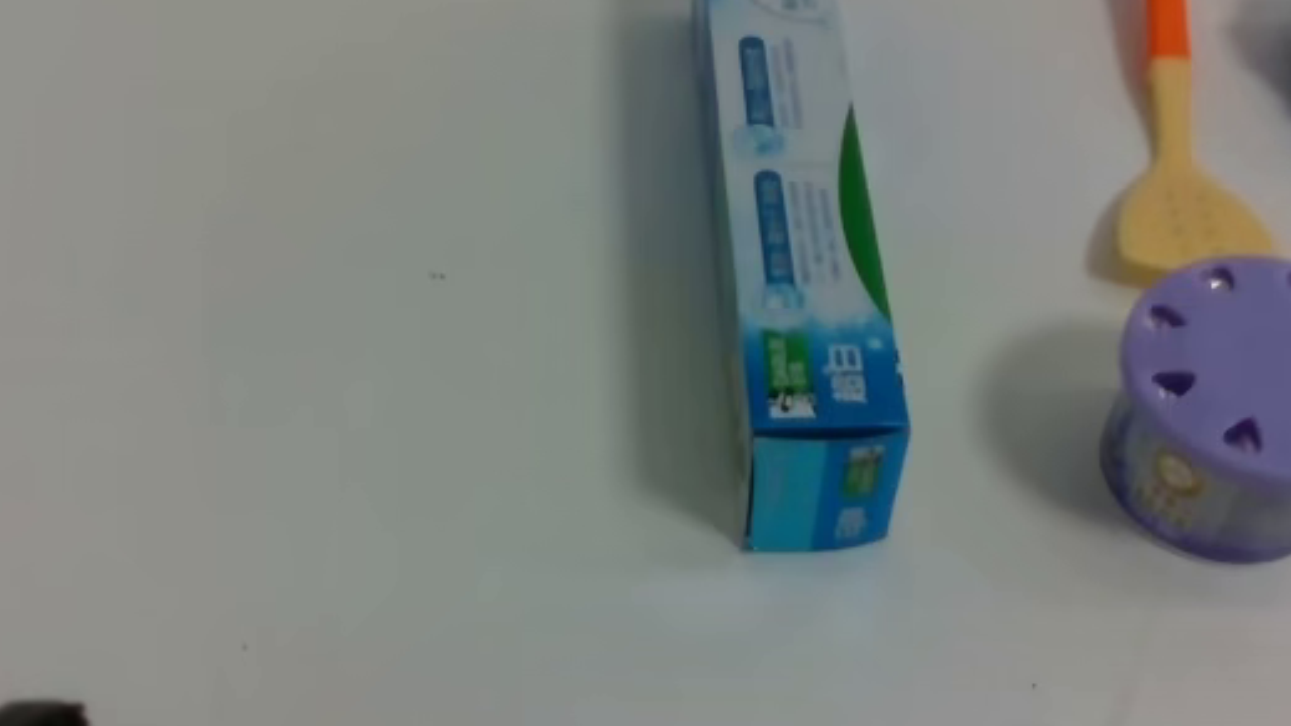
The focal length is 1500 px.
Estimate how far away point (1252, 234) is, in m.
0.506
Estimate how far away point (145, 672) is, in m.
0.408
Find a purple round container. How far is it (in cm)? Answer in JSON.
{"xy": [1267, 381], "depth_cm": 40.9}
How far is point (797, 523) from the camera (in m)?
0.423
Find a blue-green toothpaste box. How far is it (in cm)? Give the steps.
Pixel: (814, 351)
Opposite edges: (717, 222), (868, 208)
Size in the image = √((868 - 717)² + (222 - 208)²) = 152 px
Actual size ≈ 4.4 cm
Depth = focal length × actual size / size in the image = 1500 × 4.4 / 152 = 43.4 cm
